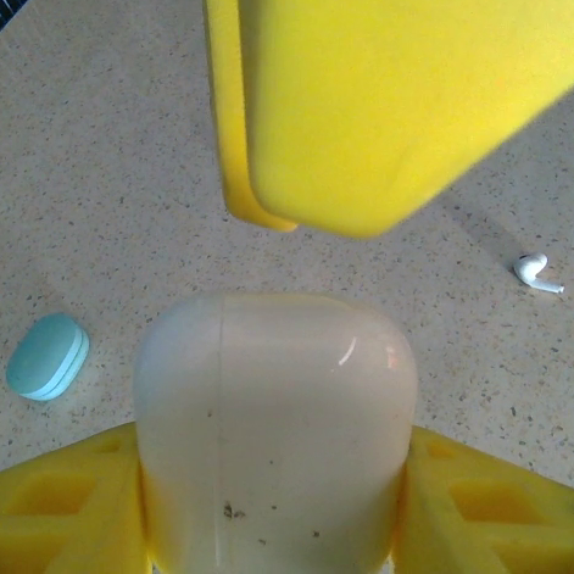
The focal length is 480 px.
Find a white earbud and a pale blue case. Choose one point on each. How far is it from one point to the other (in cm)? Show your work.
White earbud: pixel (534, 272), depth ≈ 30.6 cm
Pale blue case: pixel (46, 355), depth ≈ 31.4 cm
Gap in the image plane ≈ 32.5 cm
Depth gap = 31.4 − 30.6 = 0.8 cm
Distance = √(gap in the image plane² + depth gap²) = √(32.5² + 0.8²) = 32.5 cm
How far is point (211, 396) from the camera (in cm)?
6.4
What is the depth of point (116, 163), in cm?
42.6
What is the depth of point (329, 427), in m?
0.06
